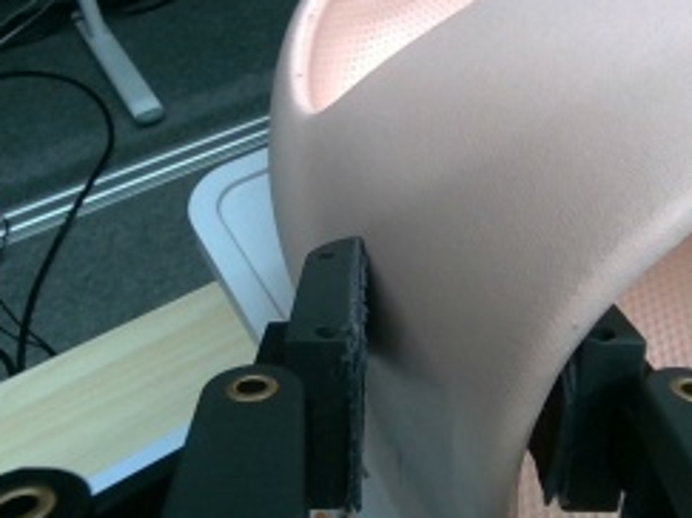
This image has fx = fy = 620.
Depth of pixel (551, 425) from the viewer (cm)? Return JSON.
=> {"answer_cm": 7.9}
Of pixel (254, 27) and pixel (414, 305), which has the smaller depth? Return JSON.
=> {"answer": "pixel (414, 305)"}
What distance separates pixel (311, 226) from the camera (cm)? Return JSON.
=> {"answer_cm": 13.6}
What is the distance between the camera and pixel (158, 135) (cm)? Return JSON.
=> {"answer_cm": 147.1}
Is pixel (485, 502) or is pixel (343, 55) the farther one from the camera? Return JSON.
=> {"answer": "pixel (343, 55)"}
